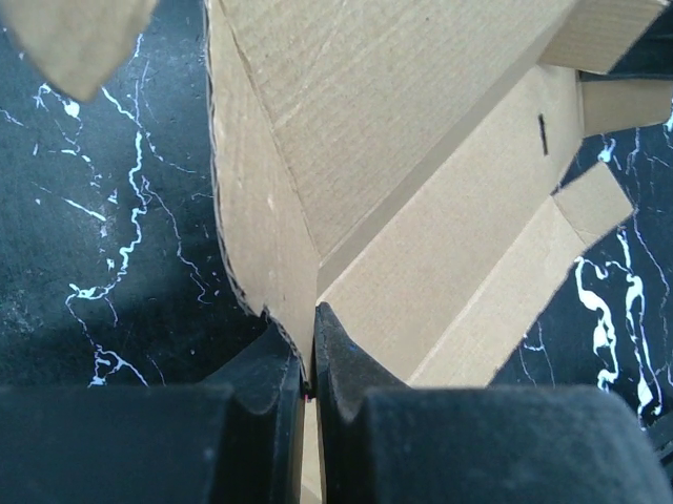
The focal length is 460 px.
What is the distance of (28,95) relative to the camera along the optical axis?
186mm

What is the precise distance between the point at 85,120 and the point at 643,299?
0.377m

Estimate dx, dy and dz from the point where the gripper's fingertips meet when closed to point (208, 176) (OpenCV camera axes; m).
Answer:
(-0.052, -0.055, 0.067)

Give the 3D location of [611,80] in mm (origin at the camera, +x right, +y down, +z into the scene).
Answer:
(175, -110, 296)

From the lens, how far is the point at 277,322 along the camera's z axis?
0.382 feet

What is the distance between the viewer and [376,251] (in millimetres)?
225

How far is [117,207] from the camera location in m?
0.198

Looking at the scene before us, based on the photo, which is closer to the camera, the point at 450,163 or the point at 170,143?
the point at 170,143

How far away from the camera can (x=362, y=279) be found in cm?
22.1

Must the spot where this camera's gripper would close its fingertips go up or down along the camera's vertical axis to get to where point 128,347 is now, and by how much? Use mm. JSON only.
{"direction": "down", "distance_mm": 23}

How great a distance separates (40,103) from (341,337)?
17.2cm

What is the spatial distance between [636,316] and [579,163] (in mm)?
121

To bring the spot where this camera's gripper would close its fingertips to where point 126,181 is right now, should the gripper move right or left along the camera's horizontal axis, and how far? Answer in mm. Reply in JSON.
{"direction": "left", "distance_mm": 85}

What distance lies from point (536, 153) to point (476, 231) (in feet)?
0.232

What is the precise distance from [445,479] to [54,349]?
0.664 ft

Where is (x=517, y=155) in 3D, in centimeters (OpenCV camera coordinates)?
(10.9, -5.8, 27.8)

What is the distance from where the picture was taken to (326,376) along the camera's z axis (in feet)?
0.279

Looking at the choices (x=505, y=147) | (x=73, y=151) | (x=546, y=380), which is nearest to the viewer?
(x=73, y=151)

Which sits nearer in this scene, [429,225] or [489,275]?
[429,225]

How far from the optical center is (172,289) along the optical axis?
8.13 inches

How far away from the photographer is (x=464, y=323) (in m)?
0.264

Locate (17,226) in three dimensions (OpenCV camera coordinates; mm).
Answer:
(-133, -11, 182)

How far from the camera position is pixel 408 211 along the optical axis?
235mm

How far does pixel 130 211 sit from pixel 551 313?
0.261 meters

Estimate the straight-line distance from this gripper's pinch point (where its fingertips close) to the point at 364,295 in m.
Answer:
0.077

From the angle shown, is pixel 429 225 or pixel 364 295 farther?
pixel 429 225

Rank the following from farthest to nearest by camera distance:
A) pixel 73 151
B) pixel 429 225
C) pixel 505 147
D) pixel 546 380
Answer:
pixel 546 380 → pixel 505 147 → pixel 429 225 → pixel 73 151
